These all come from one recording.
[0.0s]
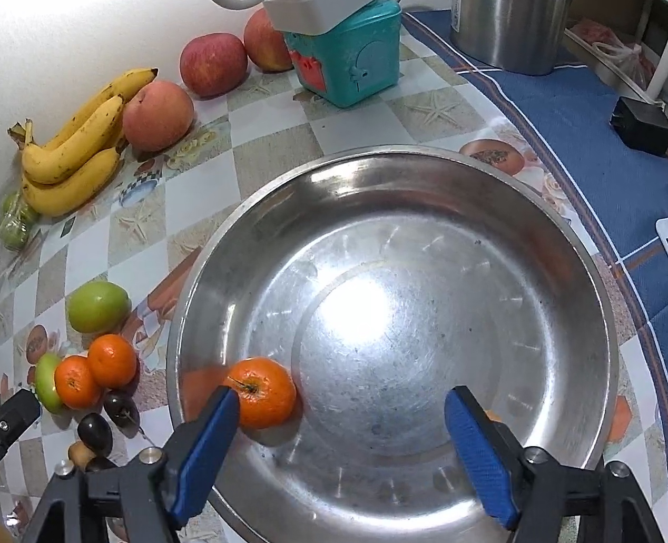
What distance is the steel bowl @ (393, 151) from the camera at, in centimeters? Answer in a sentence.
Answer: From the look of it, the steel bowl @ (393, 151) is 17.8 cm from the camera.
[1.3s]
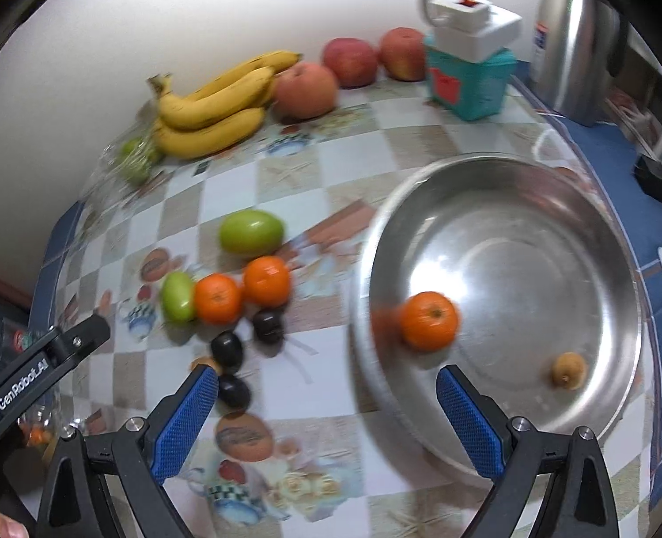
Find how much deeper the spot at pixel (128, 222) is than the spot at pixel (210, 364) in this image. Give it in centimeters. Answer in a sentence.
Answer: The front-to-back separation from the spot at pixel (210, 364) back to the spot at pixel (128, 222) is 11.9 cm.
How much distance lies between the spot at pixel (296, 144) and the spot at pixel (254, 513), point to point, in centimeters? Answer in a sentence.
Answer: distance from the spot at pixel (296, 144) to the spot at pixel (254, 513) is roughly 34.2 cm
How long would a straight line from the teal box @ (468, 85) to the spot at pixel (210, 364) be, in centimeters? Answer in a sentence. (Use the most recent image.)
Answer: In the real scene, the teal box @ (468, 85) and the spot at pixel (210, 364) are separated by 33.5 cm, point to point.
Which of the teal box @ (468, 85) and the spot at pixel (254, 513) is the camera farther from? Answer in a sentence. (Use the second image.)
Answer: Comparing how far the teal box @ (468, 85) and the spot at pixel (254, 513) are from the camera, the farther is the teal box @ (468, 85).
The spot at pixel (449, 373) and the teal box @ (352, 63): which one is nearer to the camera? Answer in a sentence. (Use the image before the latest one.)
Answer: Measured from the camera, the closer of the spot at pixel (449, 373) and the teal box @ (352, 63) is the spot at pixel (449, 373).
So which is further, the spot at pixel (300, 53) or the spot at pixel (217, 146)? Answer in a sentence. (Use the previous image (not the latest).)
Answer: Of the spot at pixel (300, 53) and the spot at pixel (217, 146), the one with the larger depth is the spot at pixel (217, 146).
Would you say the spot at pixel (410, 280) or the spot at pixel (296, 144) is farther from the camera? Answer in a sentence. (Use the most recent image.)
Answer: Between the spot at pixel (296, 144) and the spot at pixel (410, 280), the one that lies farther from the camera is the spot at pixel (296, 144).
